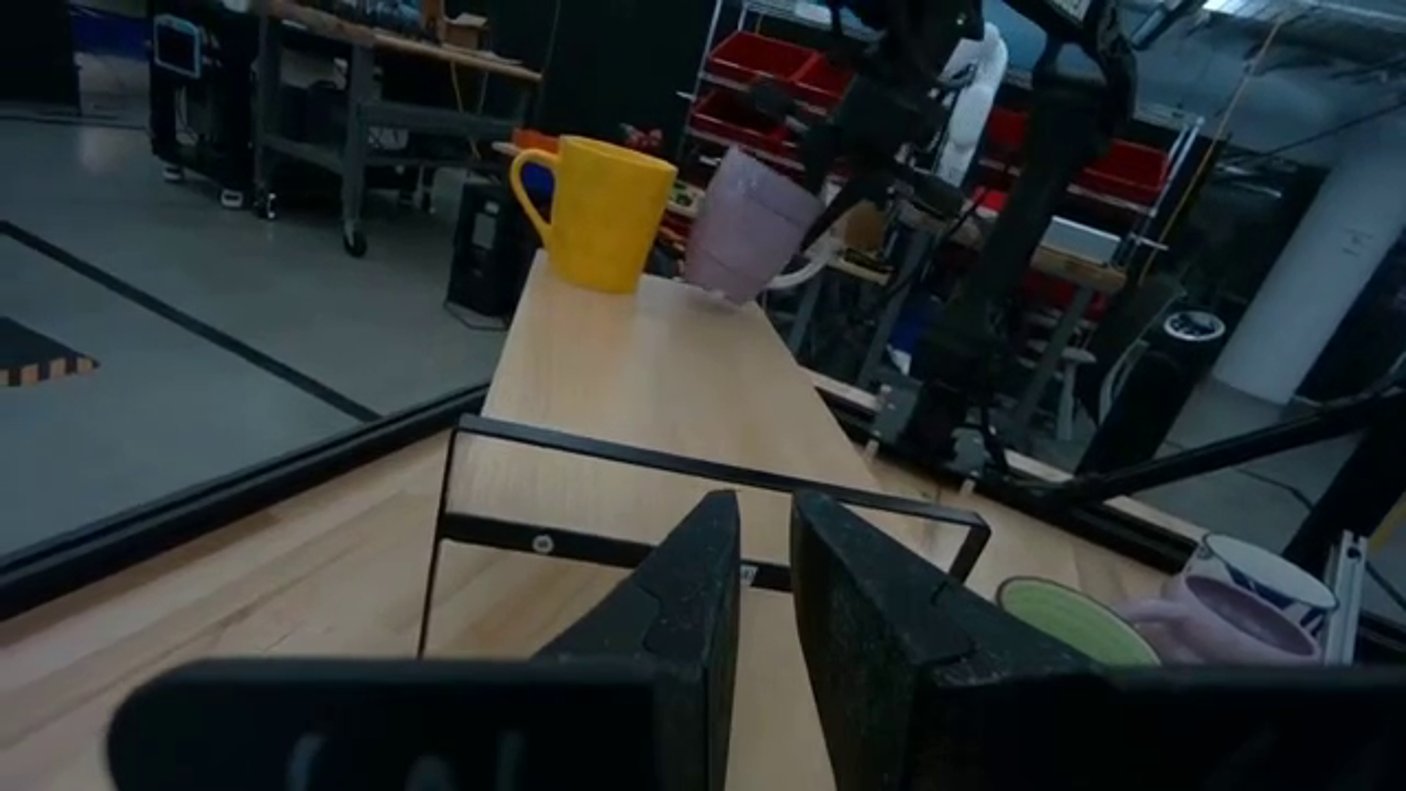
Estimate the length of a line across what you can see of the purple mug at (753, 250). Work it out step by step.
True size ≈ 10.1 cm
Opposite edges: (732, 299), (786, 179)
Size in the image = √((786 − 732)² + (299 − 179)²) = 132 px
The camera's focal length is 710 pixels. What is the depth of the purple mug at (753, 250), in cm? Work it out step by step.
Distance from the camera = focal length × true size ÷ size in the image = 710 × 10.1 ÷ 132 = 54.3 cm
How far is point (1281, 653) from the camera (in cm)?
41.7
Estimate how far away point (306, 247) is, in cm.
349.2
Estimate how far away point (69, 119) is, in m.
4.233
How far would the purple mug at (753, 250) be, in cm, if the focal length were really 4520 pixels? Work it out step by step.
Distance from the camera = focal length × true size ÷ size in the image = 4520 × 10.1 ÷ 132 = 345.8 cm
